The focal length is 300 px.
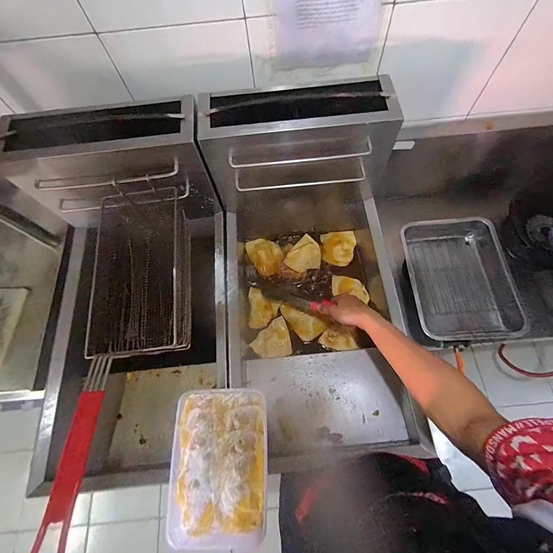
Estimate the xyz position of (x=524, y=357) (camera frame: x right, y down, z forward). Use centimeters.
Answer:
(116.5, 38.0, 141.1)

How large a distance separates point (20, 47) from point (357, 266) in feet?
3.070

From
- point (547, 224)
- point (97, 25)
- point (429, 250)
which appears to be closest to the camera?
point (97, 25)

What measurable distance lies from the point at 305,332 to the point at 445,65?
2.783 feet

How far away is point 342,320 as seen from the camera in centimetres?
63.9

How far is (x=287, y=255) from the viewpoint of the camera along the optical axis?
924 mm

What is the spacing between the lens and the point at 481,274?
83.8cm

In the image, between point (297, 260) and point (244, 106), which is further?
point (297, 260)

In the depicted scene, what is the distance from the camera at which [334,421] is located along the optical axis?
0.688m

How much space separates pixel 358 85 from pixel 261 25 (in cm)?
23.1

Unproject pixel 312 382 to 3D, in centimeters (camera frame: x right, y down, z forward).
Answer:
(8.5, 24.9, 72.0)

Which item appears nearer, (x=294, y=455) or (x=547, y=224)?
(x=294, y=455)

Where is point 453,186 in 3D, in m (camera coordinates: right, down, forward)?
(0.645, -0.328, 1.076)

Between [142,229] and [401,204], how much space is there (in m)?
0.925

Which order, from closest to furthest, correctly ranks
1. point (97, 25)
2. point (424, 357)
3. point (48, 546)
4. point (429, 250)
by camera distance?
point (424, 357) < point (97, 25) < point (429, 250) < point (48, 546)

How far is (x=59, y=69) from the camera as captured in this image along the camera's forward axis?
0.672m

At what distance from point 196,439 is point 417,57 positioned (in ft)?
3.744

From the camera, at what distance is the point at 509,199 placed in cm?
98.2

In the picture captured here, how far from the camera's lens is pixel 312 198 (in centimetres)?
92.2

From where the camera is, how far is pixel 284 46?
63.7 centimetres

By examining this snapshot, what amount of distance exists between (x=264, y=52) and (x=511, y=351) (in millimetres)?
1637

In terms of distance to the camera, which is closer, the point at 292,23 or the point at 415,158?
the point at 292,23

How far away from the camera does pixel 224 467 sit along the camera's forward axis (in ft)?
1.869
